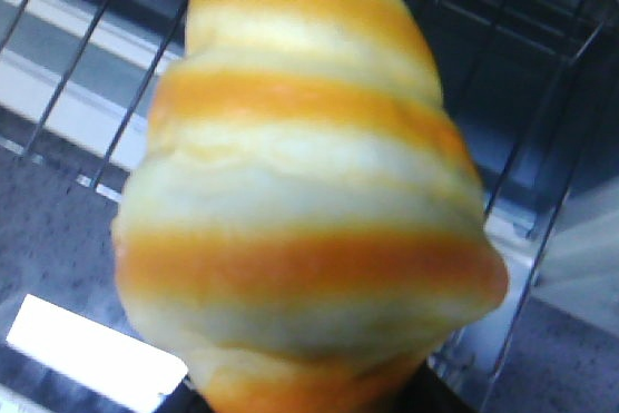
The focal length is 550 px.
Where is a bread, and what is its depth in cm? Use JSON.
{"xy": [303, 247], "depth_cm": 7.4}
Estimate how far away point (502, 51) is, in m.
0.232
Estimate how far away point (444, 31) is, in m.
0.232
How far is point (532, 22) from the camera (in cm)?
23.0
